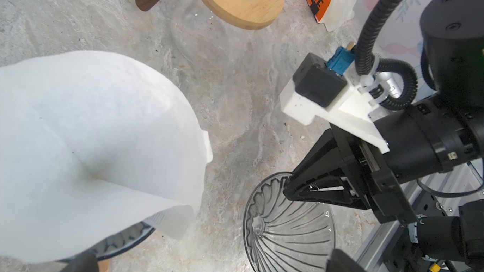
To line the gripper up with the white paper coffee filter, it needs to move 0.088 m to the left.
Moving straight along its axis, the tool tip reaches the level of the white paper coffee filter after 0.080 m.
